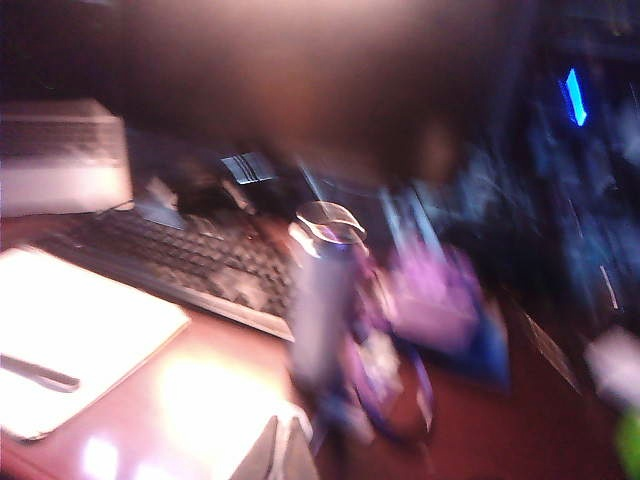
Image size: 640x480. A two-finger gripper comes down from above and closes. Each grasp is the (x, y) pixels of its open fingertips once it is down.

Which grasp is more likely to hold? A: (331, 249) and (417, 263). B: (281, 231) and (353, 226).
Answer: B

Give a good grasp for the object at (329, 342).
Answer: [[287, 234], [370, 246]]

